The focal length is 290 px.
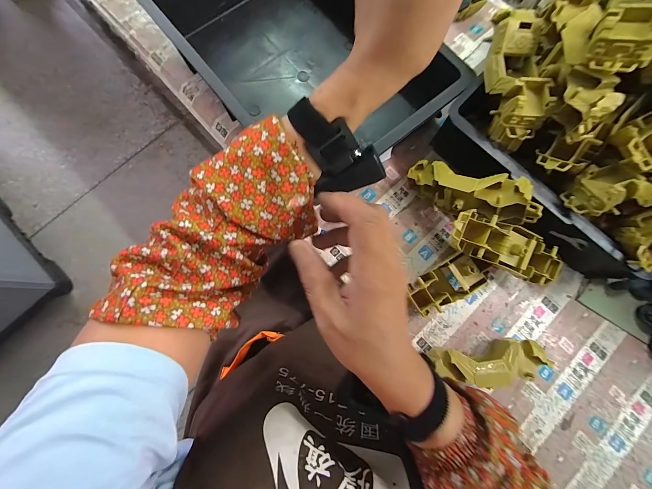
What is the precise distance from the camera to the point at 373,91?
0.671 feet

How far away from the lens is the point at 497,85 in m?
0.372

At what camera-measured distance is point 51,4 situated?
52.65 inches

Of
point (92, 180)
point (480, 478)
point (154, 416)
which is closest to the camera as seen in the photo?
point (154, 416)

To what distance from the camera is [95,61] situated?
1.330 meters

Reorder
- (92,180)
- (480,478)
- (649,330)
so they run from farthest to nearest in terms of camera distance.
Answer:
1. (92,180)
2. (649,330)
3. (480,478)

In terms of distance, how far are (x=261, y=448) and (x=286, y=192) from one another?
0.213 meters

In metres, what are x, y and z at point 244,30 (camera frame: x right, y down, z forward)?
(-0.150, -0.398, 0.532)

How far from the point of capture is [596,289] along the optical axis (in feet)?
1.419

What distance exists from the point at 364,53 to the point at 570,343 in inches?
19.45

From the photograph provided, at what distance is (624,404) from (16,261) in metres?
1.884

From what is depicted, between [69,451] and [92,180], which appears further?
[92,180]

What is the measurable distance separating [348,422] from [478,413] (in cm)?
15.4

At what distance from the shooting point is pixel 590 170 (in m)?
0.345

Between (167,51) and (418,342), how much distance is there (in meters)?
0.667

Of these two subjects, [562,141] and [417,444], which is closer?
[417,444]

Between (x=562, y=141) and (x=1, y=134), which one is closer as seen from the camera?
(x=562, y=141)

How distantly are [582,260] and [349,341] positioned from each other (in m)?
0.452

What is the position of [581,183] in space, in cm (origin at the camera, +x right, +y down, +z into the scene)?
(31.5, -7.5, 35.3)

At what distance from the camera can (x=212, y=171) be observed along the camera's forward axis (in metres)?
0.222

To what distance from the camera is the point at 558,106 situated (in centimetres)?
33.9

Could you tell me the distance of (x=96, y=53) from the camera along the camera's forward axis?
1334mm

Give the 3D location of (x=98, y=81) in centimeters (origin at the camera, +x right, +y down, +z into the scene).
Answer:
(-105.6, -75.6, 133.2)
